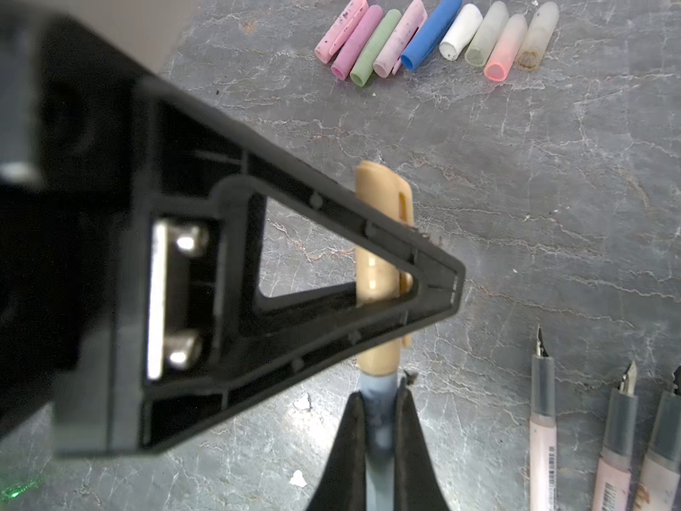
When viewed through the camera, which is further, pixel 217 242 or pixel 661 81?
pixel 661 81

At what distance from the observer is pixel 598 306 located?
140 millimetres

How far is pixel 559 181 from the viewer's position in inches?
6.16

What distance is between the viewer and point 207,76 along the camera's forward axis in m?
0.29

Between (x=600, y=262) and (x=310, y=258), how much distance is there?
0.18m

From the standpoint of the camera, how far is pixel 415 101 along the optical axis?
7.94 inches

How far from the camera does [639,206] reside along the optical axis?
0.14 metres

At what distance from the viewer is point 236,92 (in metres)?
0.27

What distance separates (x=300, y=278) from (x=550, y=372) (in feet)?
0.52

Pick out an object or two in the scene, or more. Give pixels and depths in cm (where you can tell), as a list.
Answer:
- removed pen caps (426, 38): 19.0 cm
- tan cap (379, 199)

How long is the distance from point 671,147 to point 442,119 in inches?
5.13

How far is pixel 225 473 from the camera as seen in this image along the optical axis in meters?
0.21

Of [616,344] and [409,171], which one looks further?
[409,171]

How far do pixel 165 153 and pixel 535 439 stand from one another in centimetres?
18.7

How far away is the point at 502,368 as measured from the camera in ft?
0.50

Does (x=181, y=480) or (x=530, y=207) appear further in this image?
(x=181, y=480)

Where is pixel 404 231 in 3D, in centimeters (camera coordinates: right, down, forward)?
(1.8, -0.6, 7.7)

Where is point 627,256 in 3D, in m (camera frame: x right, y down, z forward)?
(0.156, 0.001, 0.138)
